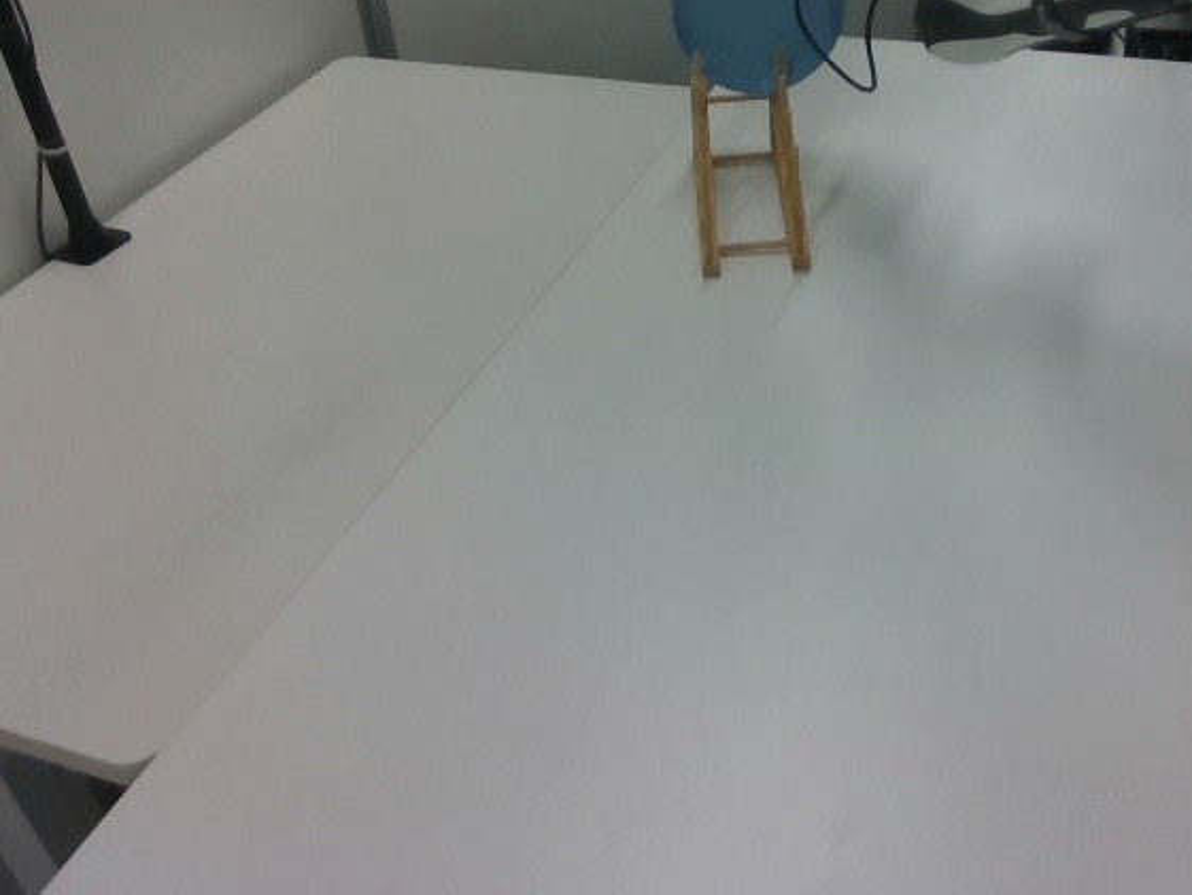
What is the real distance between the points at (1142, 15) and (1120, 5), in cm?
3.0
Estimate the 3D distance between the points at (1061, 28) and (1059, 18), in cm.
1.8
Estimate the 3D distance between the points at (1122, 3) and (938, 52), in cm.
19.7
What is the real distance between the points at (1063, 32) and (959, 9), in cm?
9.7
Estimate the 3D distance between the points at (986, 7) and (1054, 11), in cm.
7.6
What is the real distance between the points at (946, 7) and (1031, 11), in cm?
8.9
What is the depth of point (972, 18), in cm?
114.9
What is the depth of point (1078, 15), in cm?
107.1
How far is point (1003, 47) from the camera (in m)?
1.160
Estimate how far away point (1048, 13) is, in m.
1.086
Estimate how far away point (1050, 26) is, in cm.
110.0
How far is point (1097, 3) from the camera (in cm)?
104.6
